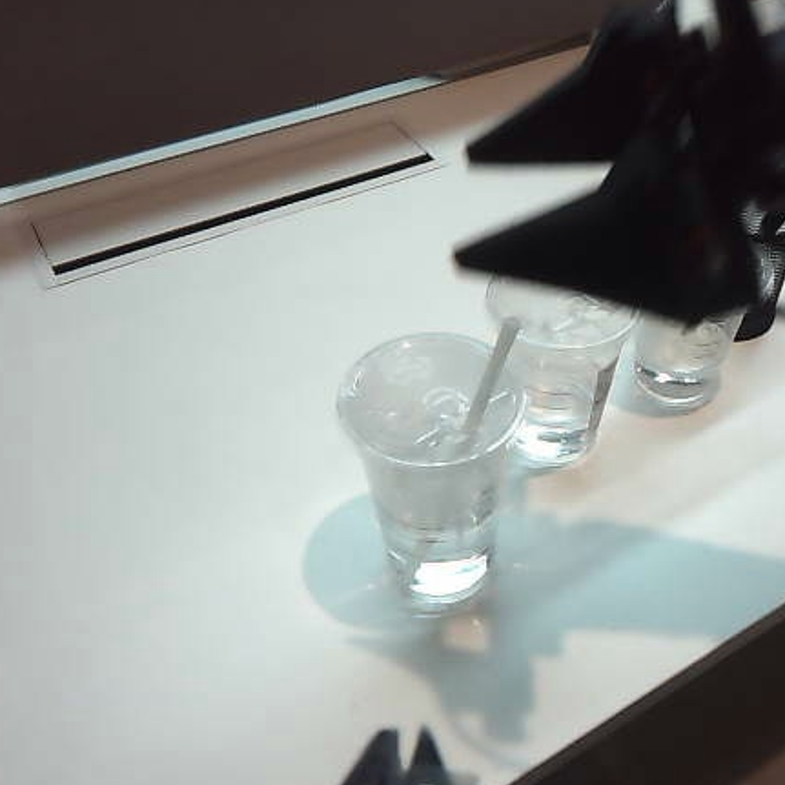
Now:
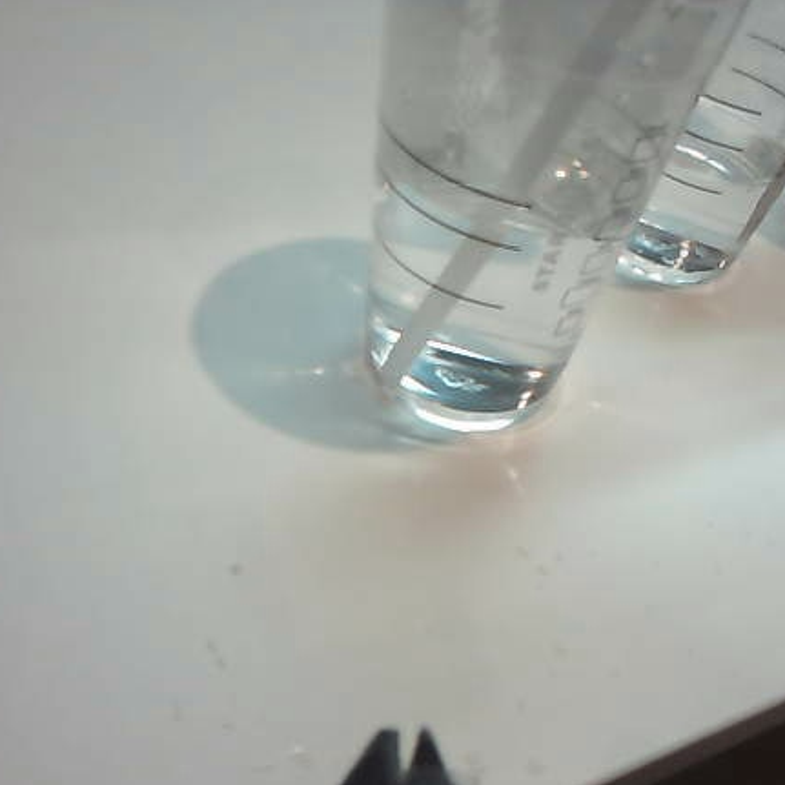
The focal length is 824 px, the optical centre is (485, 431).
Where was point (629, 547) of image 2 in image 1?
[537, 649]
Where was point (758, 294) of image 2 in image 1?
[613, 455]
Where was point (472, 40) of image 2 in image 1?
[400, 489]
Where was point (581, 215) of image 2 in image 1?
[467, 524]
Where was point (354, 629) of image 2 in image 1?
[410, 722]
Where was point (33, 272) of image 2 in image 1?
[220, 565]
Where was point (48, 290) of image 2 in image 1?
[230, 574]
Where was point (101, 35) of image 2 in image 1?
[201, 377]
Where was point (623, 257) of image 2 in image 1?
[527, 456]
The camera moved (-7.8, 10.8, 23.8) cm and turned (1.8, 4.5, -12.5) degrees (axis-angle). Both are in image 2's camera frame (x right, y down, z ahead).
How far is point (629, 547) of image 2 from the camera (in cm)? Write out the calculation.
Same point in image 1: (537, 649)
Lens distortion: small
Without the rotation = (537, 649) rotated by (-1.8, -4.5, 12.5) degrees = (421, 676)
Disparity in x = 421 - 629 = -208 px
Pixels from centre = 421 - 485 = -64 px
Depth = (focal length × move right - pixels from centre × move ahead) / disparity = (824 × (-7.8) - (-64) × 23.8) / (-208) = (-6427.2 - (-1523.2)) / (-208) = -4904 / (-208) = 23.6 cm
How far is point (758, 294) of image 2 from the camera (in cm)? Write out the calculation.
Same point in image 1: (613, 455)
Lens distortion: small
Without the rotation = (613, 455) rotated by (-1.8, -4.5, 12.5) degrees = (537, 500)
Disparity in x = 537 - 758 = -221 px
Pixels from centre = 537 - 485 = 52 px
Depth = (focal length × move right - pixels from centre × move ahead) / disparity = (824 × (-7.8) - 52 × 23.8) / (-221) = (-6427.2 - 1237.6) / (-221) = -7664.8 / (-221) = 34.7 cm
